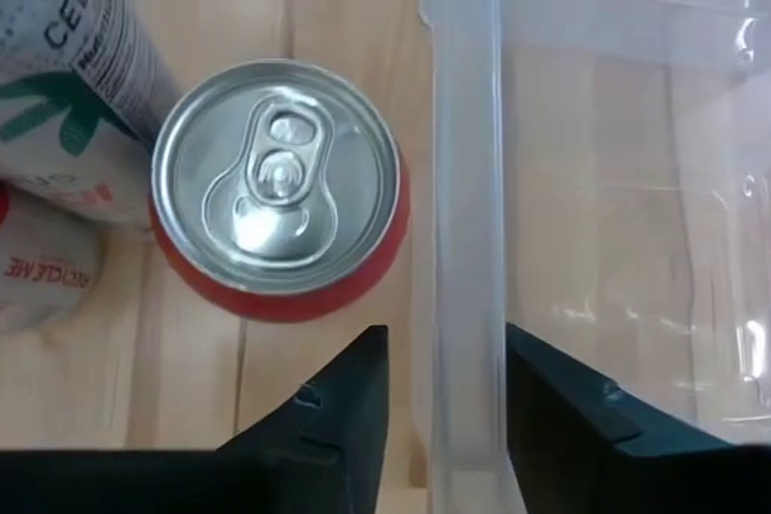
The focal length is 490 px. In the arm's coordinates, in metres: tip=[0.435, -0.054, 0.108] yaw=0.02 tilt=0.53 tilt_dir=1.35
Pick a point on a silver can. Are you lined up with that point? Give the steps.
Silver can: pixel (12, 249)
Spot straight below the gripper: (449, 351)
Error right in the image: about -0.123 m
Error up in the image: about 0.028 m
Image right, in the arm's axes = (cos(yaw), sin(yaw)) = (cos(0.02), sin(0.02)) = (1.000, 0.020)
Image up, in the arm's axes = (-sin(yaw), cos(yaw)) = (-0.020, 1.000)
Move = error right * image right + error up * image up = -0.123 * (1.000, 0.020) + 0.028 * (-0.020, 1.000) = (-0.124, 0.026) m
Goal = tip + move = (0.435, -0.054) + (-0.124, 0.026) = (0.311, -0.028) m
Distance to move = sqrt((-0.124)^2 + 0.026^2) = 0.127 m
Lined up (within 0.02 m)? 0.127 >= 0.02, so no
